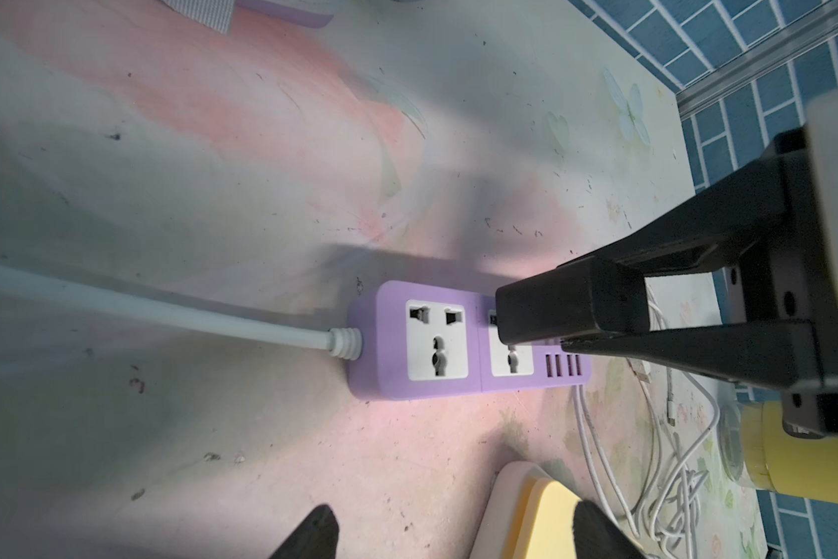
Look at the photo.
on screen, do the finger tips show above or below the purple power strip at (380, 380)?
The finger tips appear below the purple power strip at (380, 380) in the 2D image.

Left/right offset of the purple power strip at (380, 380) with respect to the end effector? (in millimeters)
It's 30 mm to the left.

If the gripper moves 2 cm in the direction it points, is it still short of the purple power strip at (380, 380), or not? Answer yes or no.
Yes.

